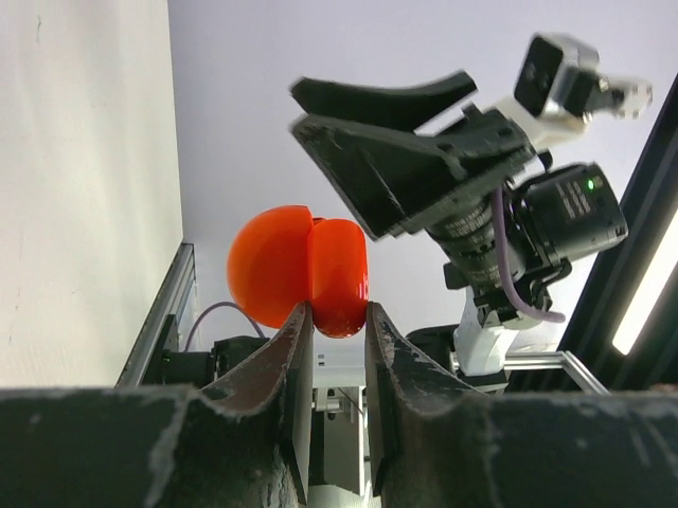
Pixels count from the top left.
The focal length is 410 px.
| camera depth of the spot at column 10, row 296 | 23.0 centimetres. |
| the spot at column 265, row 363 distance from lens | 9.0 centimetres. |
| farther from viewpoint the spot at column 358, row 260 vs the spot at column 608, row 363 | The spot at column 608, row 363. |
| range to the spot at column 506, row 270 | 29.4 centimetres. |
| depth of the spot at column 465, row 255 | 29.9 centimetres. |
